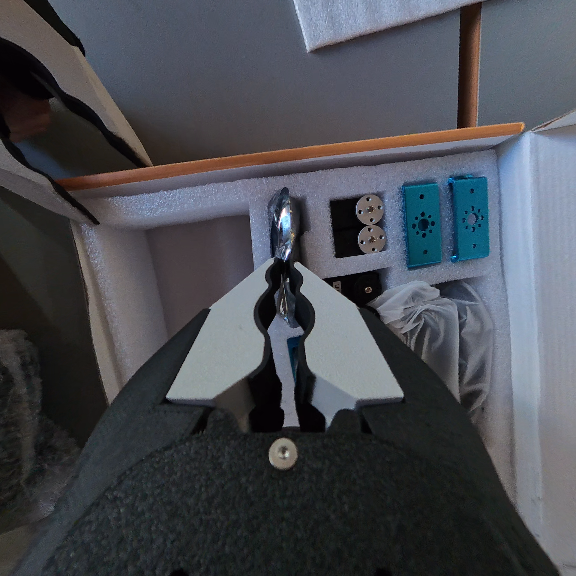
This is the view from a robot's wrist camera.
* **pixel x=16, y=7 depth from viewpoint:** 4.5 in
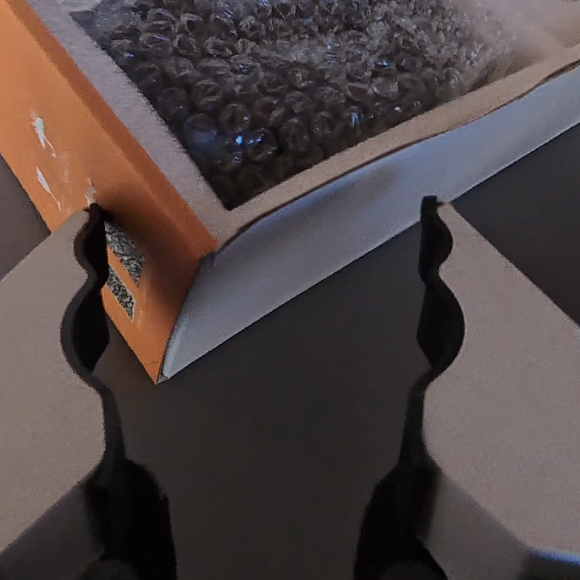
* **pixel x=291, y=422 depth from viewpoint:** 8.2 in
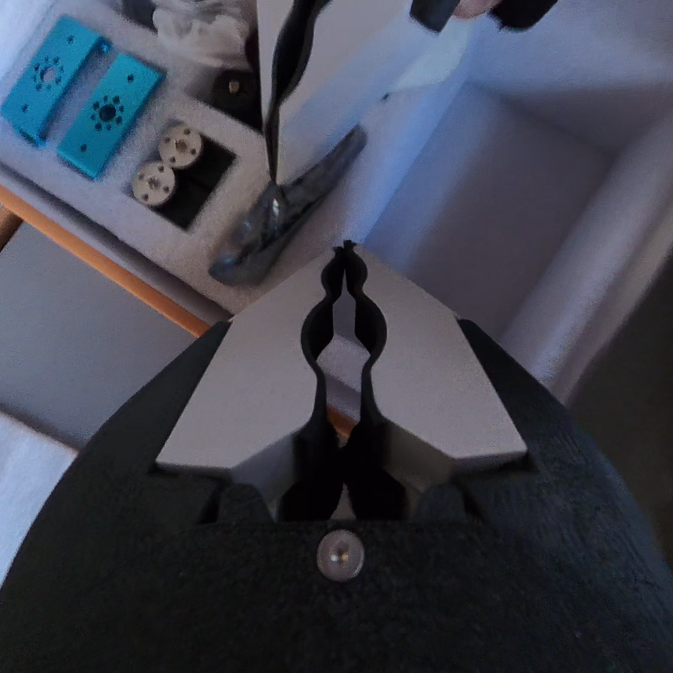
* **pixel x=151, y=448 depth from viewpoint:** 2.8 in
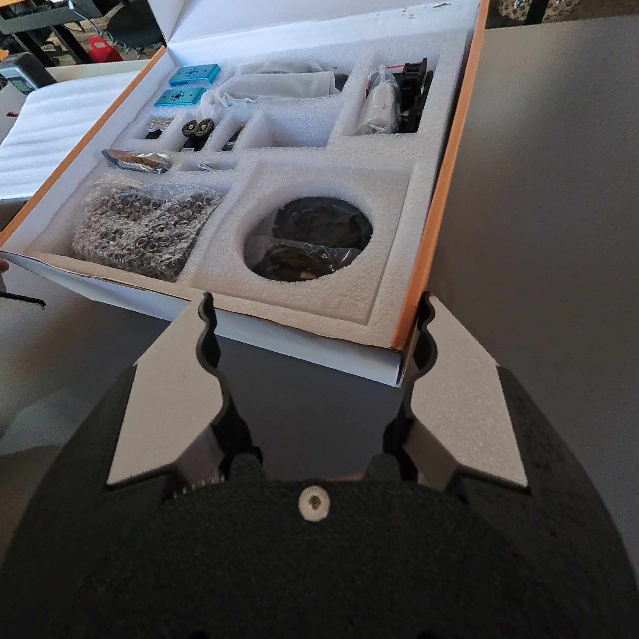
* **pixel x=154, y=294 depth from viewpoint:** 6.6 in
